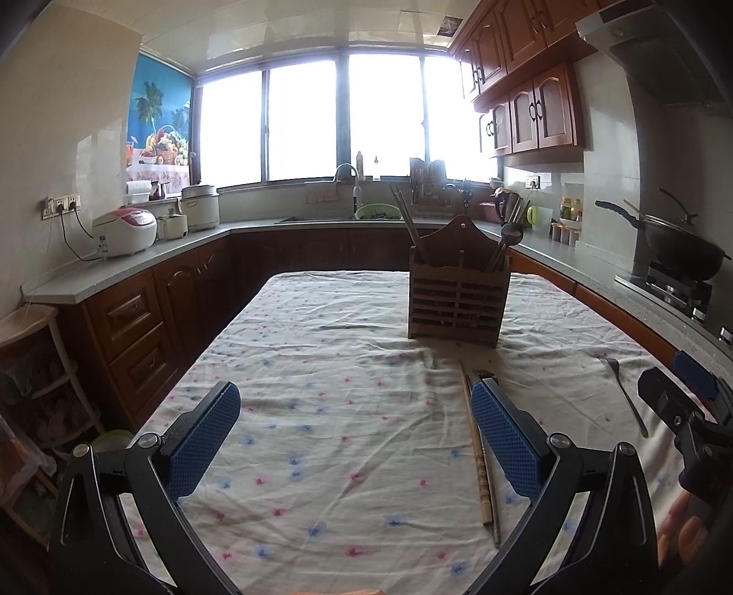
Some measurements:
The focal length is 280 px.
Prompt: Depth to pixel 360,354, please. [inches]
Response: Roughly 15.0 in.

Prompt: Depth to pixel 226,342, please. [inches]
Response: Roughly 16.3 in.

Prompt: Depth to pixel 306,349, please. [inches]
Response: Roughly 15.6 in.

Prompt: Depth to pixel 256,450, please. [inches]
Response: Roughly 8.9 in.

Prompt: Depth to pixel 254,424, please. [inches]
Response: Roughly 10.1 in.

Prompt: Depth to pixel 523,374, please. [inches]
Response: Roughly 12.5 in.

